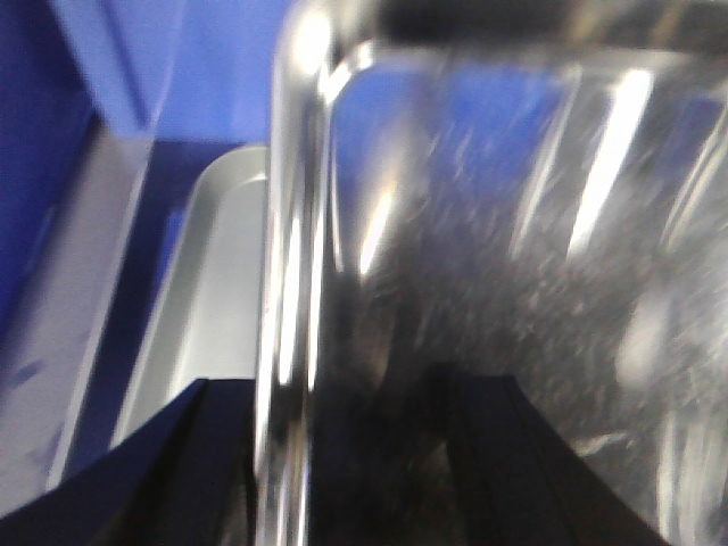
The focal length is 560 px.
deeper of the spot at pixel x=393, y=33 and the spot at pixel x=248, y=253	spot at pixel x=248, y=253
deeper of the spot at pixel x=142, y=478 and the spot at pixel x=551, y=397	spot at pixel x=551, y=397
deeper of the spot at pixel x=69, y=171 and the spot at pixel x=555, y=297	spot at pixel x=69, y=171
